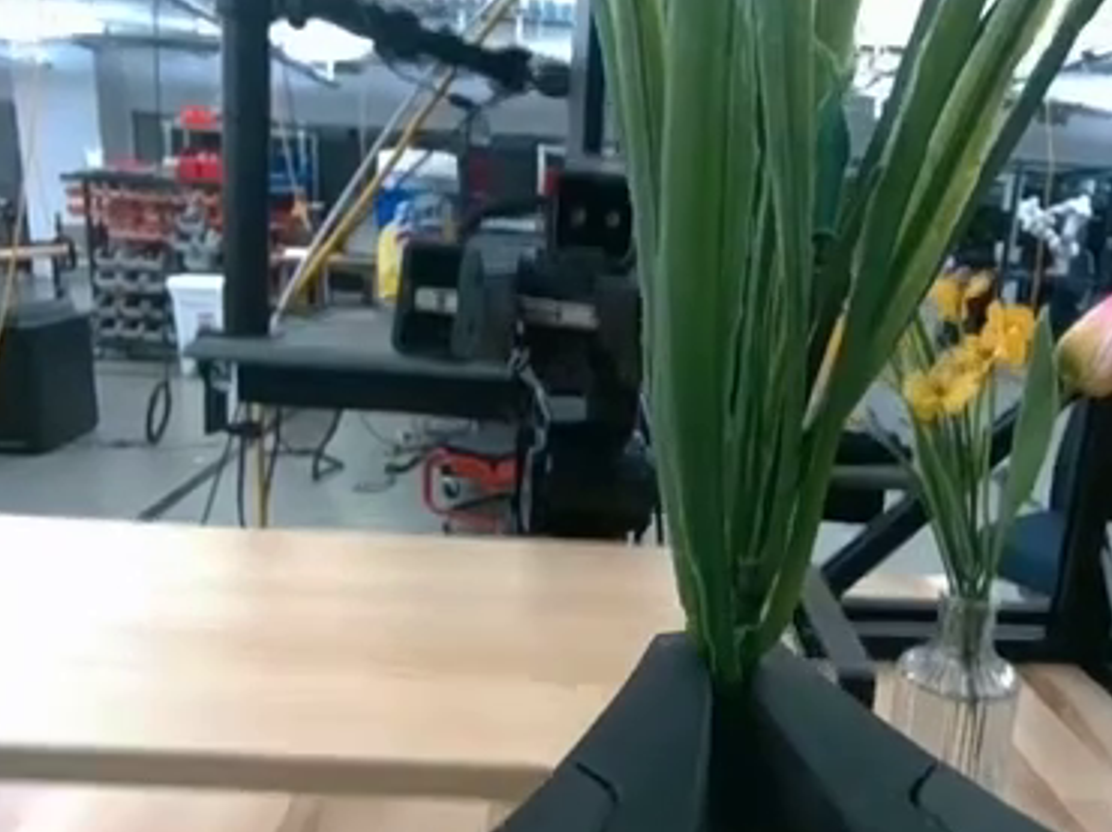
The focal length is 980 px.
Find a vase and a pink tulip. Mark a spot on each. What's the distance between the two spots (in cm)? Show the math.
Vase: pixel (957, 686), depth ≈ 48.2 cm
Pink tulip: pixel (1110, 337), depth ≈ 42.0 cm
Difference across the image ≈ 16.9 cm
Depth difference = 48.2 - 42.0 = 6.2 cm
Distance = √(difference across the image² + depth difference²) = √(16.9² + 6.2²) = 18.0 cm
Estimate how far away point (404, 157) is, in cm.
134.7
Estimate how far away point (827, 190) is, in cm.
10.1
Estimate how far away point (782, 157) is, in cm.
9.6
